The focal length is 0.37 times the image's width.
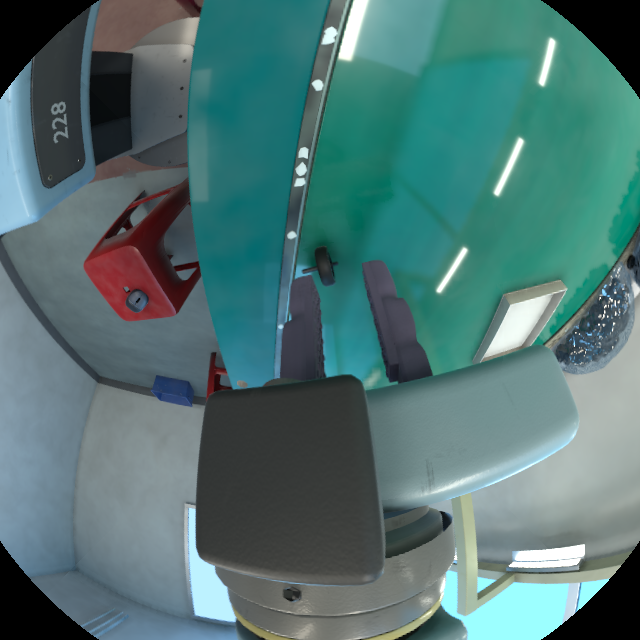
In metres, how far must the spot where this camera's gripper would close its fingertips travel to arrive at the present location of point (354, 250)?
0.04

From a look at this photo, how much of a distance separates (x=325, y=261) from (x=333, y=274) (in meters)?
0.02

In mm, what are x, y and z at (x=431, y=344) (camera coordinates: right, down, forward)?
(115, 25, 223)

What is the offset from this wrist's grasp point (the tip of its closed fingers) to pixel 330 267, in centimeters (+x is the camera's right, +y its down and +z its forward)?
(0.7, -1.0, 0.3)

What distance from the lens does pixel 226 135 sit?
0.08m

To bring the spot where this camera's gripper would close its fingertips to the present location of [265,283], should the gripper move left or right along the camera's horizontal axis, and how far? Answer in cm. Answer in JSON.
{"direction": "left", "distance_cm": 3.4}

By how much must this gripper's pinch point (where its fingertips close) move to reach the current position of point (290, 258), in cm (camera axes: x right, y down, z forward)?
(-1.6, -2.0, 2.0)

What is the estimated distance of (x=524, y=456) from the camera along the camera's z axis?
3.3 centimetres

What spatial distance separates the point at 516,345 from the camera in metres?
0.24

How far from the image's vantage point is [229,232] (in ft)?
0.39

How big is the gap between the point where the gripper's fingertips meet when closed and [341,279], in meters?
0.04

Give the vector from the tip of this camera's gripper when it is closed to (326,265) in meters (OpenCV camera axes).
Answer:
(0.005, -0.010, 0.001)

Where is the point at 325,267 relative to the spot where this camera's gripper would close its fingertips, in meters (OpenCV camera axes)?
(0.004, -0.009, 0.001)

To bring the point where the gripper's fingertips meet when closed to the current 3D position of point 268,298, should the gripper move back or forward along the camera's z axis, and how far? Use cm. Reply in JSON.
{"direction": "forward", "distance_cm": 4.4}

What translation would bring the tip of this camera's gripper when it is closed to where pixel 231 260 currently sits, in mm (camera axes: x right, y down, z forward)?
(-53, -19, 17)

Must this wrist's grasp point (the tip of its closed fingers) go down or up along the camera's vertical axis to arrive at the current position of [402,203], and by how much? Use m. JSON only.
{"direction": "up", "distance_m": 0.046}

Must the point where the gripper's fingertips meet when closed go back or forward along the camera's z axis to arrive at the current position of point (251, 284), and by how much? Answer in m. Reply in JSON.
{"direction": "forward", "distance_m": 0.033}

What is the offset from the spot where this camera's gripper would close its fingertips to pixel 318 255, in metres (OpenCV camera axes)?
(0.001, -0.016, 0.002)

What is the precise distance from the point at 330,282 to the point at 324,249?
0.059 ft

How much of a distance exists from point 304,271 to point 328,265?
0.058 feet
